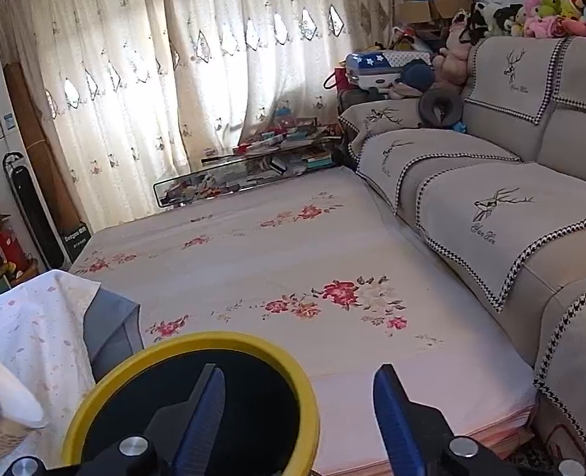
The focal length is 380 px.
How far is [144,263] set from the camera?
5.735 feet

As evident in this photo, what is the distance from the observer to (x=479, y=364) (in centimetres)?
79.6

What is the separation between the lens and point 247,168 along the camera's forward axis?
245.8cm

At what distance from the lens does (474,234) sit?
3.012 ft

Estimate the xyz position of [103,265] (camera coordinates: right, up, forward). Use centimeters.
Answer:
(-102.6, -12.5, 185.9)

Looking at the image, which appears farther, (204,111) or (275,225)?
(204,111)

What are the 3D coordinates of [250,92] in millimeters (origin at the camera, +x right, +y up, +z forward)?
(-306, 1058, 2579)

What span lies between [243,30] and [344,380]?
241.9 centimetres

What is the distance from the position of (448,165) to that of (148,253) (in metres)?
1.464

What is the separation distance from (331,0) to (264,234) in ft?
6.071

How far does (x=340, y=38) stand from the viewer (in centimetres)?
246.4

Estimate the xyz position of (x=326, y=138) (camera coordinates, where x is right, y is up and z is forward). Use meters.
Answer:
(0.219, 0.663, 2.441)

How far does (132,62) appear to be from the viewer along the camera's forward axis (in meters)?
2.350

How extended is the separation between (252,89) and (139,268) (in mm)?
1557

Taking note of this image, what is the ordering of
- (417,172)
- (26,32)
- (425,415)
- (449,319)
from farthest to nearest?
1. (26,32)
2. (417,172)
3. (449,319)
4. (425,415)

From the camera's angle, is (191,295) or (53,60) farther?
(53,60)

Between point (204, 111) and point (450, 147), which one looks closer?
point (450, 147)

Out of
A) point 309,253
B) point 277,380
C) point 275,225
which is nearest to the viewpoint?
point 277,380

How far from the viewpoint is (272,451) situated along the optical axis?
396 millimetres

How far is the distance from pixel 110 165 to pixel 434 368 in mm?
2622

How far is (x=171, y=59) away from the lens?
7.890 ft

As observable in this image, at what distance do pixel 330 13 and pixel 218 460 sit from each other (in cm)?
276.0

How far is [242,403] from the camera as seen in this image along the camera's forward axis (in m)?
0.373
